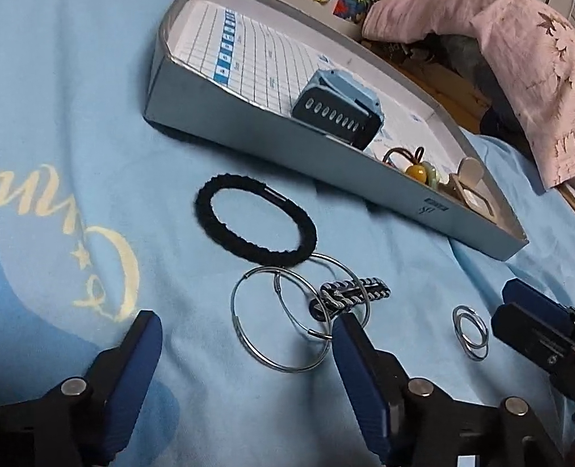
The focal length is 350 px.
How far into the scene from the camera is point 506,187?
39.2 cm

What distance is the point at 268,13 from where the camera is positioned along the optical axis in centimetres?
32.0

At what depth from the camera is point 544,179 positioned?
416mm

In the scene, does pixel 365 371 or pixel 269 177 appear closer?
pixel 365 371

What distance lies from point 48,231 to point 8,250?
0.016 m

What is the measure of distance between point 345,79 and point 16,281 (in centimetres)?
21.1

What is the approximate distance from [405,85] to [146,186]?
0.389 meters

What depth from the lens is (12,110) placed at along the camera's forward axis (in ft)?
0.332

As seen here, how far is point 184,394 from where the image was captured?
87 millimetres

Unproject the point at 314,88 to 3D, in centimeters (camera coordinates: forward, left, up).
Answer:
(13.6, -1.2, 6.0)

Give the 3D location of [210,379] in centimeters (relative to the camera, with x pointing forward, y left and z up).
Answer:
(9.4, 2.2, -4.3)

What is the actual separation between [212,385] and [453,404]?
0.066 m

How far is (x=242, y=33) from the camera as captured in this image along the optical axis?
26.6cm

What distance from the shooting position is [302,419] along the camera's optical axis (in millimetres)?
96

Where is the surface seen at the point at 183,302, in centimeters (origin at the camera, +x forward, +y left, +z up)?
(10.8, 3.3, -2.3)

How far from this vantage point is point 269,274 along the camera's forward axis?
13.7 cm

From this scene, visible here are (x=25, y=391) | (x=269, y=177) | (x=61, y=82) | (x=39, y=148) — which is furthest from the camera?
(x=269, y=177)

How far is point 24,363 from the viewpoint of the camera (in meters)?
0.063

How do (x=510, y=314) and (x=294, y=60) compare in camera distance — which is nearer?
(x=510, y=314)

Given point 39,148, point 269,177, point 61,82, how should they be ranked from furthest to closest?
point 269,177, point 61,82, point 39,148

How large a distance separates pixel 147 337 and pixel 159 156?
9.1cm
